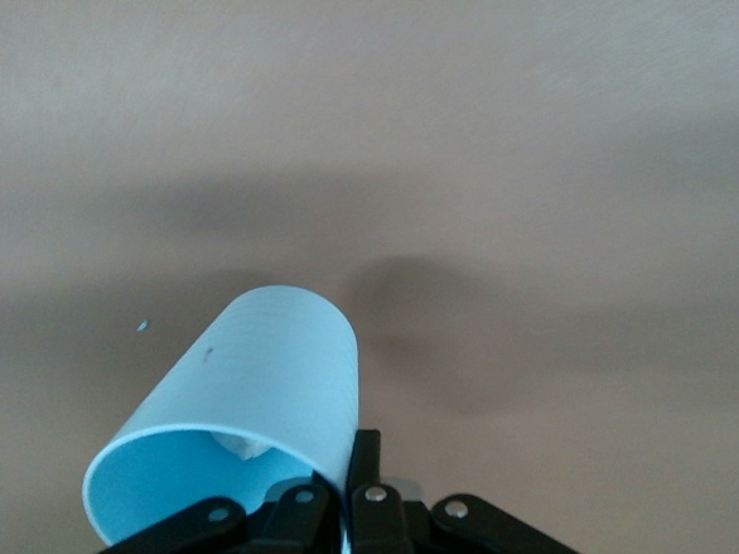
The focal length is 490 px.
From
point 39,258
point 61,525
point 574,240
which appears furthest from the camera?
point 61,525

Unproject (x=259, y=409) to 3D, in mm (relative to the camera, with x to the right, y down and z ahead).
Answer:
(-28, 34, 125)

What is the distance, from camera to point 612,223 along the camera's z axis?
0.229m

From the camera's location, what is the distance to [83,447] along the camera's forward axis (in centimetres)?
31.5

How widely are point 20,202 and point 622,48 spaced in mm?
309

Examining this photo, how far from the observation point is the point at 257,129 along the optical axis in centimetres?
23.7

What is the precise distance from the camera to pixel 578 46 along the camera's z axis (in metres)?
0.208

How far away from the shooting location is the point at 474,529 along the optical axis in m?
0.101

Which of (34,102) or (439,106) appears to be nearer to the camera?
(439,106)

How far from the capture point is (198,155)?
24.5 centimetres

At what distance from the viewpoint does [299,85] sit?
8.97 inches

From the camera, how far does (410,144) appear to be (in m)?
0.230

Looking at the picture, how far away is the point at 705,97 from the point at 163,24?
24.7 cm

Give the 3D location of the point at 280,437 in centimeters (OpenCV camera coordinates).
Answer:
(-2.2, 3.9, 12.1)

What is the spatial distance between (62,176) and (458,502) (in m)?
0.256

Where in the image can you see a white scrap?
(240, 446)

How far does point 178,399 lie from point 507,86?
18.5 cm

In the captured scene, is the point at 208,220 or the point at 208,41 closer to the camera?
the point at 208,41
